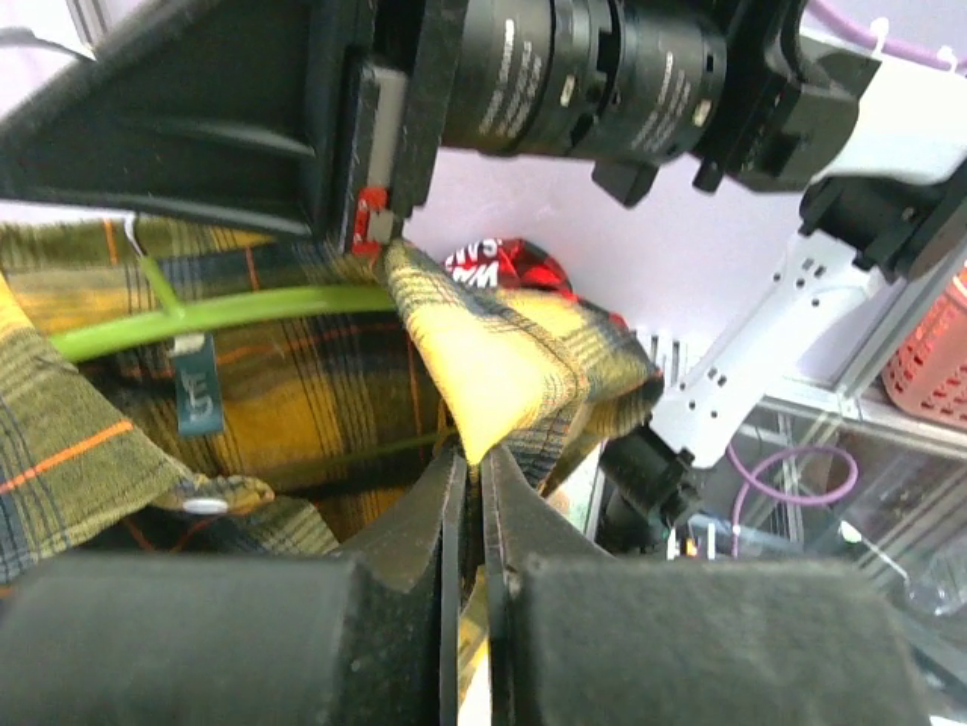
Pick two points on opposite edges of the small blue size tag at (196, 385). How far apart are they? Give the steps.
True span ≈ 1.3 cm
Edge pixels: (176, 387), (218, 383)
Apparent span = sqrt((218 - 176)^2 + (387 - 383)^2) = 42 px
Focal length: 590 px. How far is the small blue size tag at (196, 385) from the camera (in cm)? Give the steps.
Distance from the camera = focal length * true span / apparent span = 590 * 1.3 / 42 = 18.3 cm
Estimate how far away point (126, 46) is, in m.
0.131
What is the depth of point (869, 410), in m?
0.756
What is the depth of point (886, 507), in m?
0.828
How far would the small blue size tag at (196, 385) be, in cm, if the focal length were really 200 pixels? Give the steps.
Distance from the camera = focal length * true span / apparent span = 200 * 1.3 / 42 = 6.2 cm
